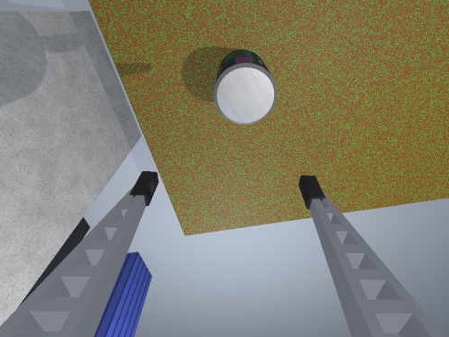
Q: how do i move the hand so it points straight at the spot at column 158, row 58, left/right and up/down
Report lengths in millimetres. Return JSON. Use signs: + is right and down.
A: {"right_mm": -112, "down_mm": -3}
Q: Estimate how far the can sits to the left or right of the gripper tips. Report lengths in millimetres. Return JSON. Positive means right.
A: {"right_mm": 14}
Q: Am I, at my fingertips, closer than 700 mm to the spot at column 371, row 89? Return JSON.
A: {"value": true}
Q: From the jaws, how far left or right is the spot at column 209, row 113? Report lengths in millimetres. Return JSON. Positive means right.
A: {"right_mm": -39}
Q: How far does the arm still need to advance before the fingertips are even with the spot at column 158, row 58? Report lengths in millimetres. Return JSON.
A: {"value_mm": 277}
